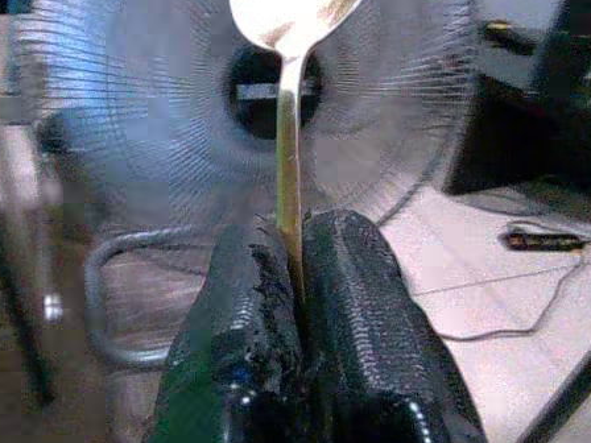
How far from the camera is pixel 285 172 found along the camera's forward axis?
10.6cm

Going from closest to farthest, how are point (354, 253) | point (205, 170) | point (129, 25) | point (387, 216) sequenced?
point (354, 253), point (129, 25), point (205, 170), point (387, 216)

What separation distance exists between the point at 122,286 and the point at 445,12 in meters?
0.456

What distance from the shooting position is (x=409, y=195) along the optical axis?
566 millimetres

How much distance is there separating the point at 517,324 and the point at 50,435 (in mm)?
866

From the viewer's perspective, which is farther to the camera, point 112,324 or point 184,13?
point 112,324

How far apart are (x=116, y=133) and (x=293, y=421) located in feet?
1.428

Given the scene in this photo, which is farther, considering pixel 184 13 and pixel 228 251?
pixel 184 13

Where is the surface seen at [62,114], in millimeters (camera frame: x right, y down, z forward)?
(-202, -93, 443)

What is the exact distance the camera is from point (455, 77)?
51.2 cm

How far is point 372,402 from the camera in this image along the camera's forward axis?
58 millimetres

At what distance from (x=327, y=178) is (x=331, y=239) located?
445mm

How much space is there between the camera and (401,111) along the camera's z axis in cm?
51.5

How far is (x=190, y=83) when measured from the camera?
445mm

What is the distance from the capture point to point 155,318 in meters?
0.585

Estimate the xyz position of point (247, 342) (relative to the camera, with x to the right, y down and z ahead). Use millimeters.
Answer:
(-6, 14, 61)

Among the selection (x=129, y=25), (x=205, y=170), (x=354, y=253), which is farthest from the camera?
(x=205, y=170)

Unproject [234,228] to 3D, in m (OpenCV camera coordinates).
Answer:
(-0.010, 0.001, 0.088)

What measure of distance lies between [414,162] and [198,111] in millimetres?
226

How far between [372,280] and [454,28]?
477mm

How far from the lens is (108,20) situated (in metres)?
0.418

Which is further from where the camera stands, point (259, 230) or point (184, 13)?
point (184, 13)

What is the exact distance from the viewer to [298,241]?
0.093m
